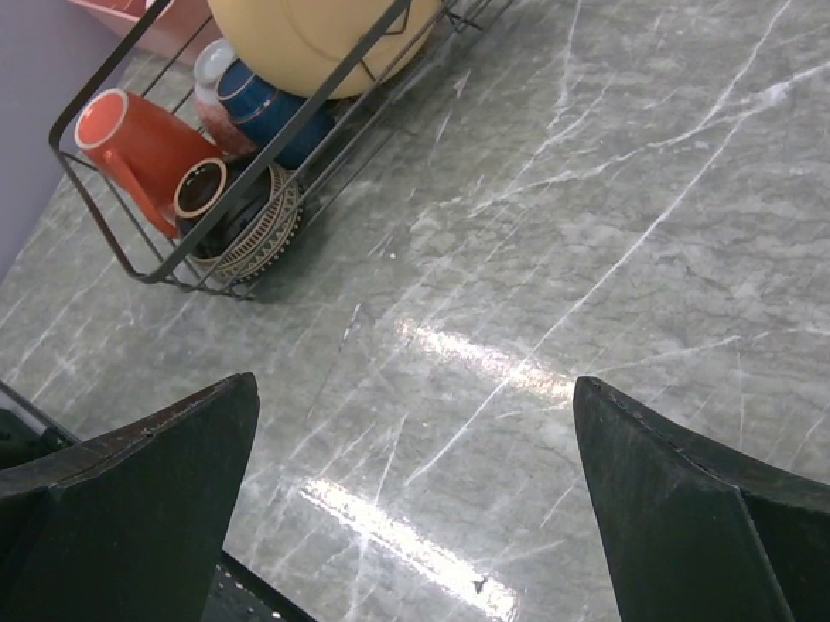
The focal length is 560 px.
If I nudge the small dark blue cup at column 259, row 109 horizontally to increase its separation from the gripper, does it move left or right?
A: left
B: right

A

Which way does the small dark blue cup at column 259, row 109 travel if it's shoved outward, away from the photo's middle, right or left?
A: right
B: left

B

